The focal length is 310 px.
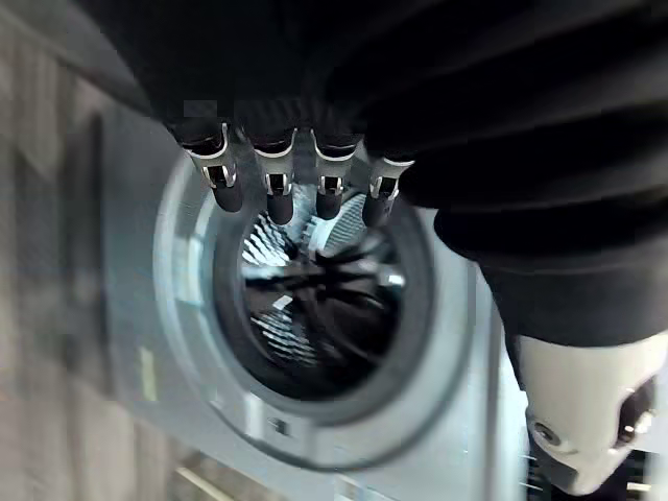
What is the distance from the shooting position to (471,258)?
0.072m

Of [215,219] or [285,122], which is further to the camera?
[215,219]

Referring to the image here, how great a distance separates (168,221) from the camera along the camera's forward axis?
17.20 inches

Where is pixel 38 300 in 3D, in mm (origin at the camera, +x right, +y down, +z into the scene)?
(-507, 69, 520)

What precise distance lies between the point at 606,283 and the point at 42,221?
0.705 meters

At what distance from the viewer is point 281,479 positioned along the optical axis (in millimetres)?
384

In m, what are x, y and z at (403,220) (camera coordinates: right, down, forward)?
(0.060, -0.037, 0.305)

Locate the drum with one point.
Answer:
[313,303]

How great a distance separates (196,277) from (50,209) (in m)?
0.311

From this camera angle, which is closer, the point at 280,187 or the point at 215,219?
the point at 280,187

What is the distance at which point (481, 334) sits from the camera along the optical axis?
0.856 ft

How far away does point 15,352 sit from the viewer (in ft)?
1.647

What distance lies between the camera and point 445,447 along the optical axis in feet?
0.917

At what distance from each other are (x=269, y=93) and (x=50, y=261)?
2.191ft

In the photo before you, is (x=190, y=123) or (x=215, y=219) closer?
(x=190, y=123)

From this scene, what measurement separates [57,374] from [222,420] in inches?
14.54

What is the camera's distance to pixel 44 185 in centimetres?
50.4

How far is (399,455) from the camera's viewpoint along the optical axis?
11.94 inches
